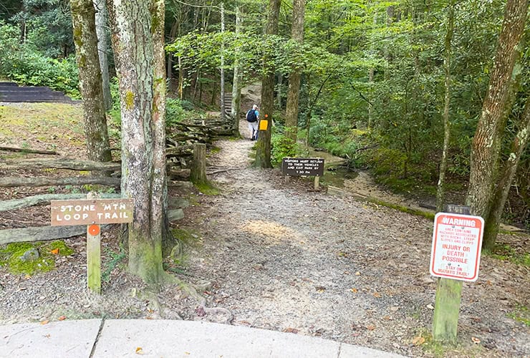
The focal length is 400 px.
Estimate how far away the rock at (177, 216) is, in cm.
593.8
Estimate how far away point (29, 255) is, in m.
4.645
